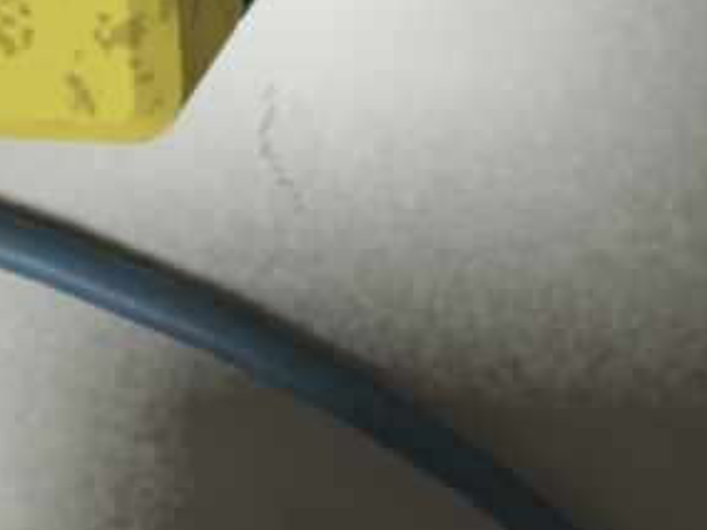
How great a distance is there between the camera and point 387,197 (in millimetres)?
94

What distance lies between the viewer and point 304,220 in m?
0.095

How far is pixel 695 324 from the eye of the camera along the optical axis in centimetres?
9.6

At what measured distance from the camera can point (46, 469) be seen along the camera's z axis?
10.9cm
